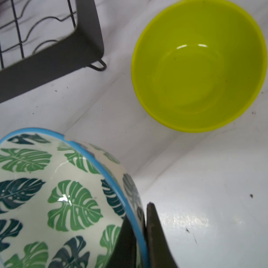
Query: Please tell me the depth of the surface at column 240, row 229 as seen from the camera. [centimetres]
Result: 16.2 cm
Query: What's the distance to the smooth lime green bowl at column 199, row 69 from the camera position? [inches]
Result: 6.4 in
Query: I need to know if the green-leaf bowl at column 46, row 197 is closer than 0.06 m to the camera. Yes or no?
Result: no
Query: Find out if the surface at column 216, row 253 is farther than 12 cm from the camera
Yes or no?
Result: yes
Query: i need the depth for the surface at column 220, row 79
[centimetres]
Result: 15.6 cm
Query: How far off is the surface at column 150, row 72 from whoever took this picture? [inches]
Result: 6.4 in
